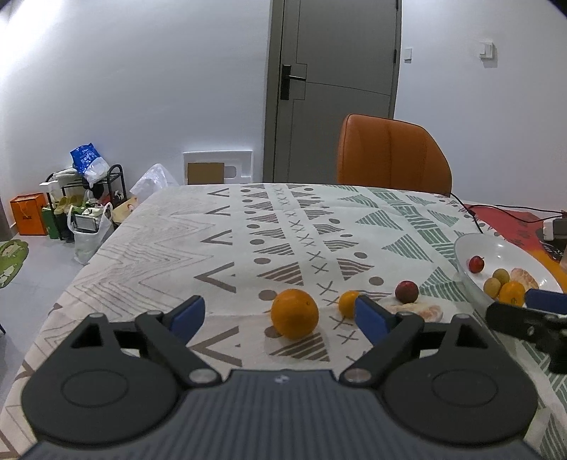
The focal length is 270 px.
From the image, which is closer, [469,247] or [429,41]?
[469,247]

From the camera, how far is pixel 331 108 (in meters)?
1.536

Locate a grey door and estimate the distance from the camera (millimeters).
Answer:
(333, 88), 1470 millimeters

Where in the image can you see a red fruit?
(406, 291)

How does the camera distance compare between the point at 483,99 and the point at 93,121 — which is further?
the point at 93,121

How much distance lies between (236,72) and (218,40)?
9.78 inches

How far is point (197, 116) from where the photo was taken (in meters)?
1.468

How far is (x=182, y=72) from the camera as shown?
130.8 cm

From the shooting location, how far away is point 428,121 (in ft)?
4.040

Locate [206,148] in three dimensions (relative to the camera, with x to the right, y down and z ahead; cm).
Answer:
(-48.0, -56.4, 157.4)

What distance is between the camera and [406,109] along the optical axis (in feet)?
4.651

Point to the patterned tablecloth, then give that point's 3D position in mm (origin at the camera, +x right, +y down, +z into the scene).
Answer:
[248,230], at (-45, -8, 361)

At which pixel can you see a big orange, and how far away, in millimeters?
(294, 313), 198 millimeters

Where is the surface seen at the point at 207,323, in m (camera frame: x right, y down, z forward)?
(-0.065, 0.077, 0.217)

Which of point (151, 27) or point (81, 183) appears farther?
point (81, 183)

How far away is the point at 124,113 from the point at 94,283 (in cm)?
163.4

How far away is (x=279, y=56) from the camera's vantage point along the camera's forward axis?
1337mm

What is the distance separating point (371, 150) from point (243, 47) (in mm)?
1137

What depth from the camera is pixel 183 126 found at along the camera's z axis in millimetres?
1482

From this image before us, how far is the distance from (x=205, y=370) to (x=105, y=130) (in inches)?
75.82

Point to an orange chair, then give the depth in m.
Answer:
(392, 156), 0.808 m

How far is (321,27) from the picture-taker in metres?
1.254
